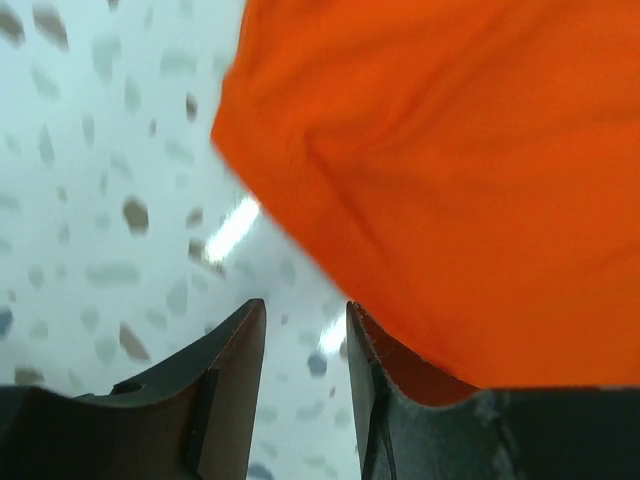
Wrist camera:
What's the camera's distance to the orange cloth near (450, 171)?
Around 20.5 centimetres.

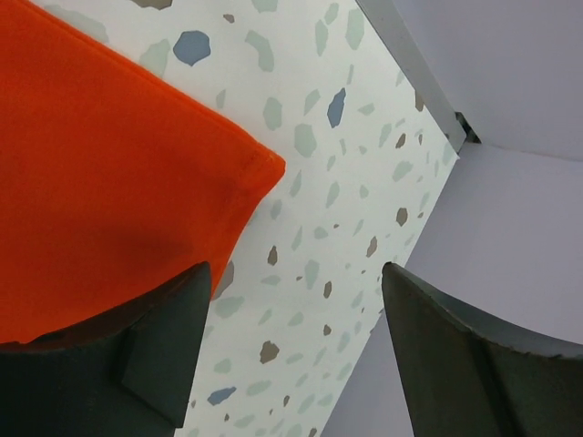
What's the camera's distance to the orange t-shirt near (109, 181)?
Around 13.3 centimetres.

